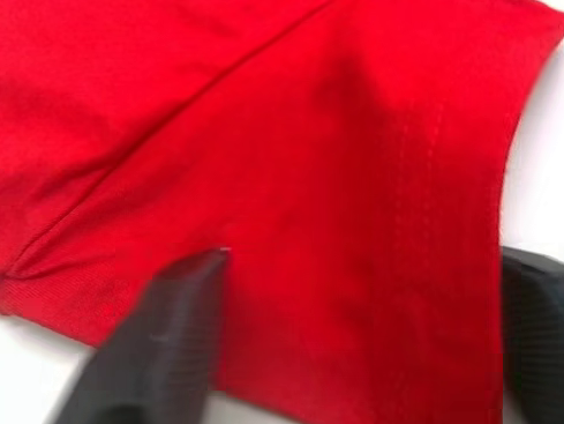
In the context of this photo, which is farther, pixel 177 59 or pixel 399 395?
pixel 177 59

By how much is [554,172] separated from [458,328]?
1.87 inches

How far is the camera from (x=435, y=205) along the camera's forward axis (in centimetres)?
7.4

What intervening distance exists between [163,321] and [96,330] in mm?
36

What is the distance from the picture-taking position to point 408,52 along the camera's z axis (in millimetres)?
86

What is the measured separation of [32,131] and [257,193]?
0.055 meters

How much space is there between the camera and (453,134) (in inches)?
2.89

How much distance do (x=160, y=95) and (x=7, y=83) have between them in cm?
3.8

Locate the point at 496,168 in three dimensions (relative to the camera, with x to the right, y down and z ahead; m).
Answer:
(0.034, -0.007, 0.071)

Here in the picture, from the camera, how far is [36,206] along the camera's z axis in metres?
0.103

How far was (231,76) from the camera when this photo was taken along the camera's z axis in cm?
10.8

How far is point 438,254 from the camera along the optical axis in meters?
0.074

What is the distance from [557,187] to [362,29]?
0.054 m

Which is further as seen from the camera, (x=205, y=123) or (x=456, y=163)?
(x=205, y=123)

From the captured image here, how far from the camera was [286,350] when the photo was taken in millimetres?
88

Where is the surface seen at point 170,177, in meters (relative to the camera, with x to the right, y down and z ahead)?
(-0.025, -0.008, 0.101)

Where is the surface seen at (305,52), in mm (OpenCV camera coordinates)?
(5, -37, 105)

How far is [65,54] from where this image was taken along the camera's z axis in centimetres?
11.3

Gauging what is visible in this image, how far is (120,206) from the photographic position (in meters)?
0.100

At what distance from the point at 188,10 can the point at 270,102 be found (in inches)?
1.36

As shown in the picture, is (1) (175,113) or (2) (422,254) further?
(1) (175,113)
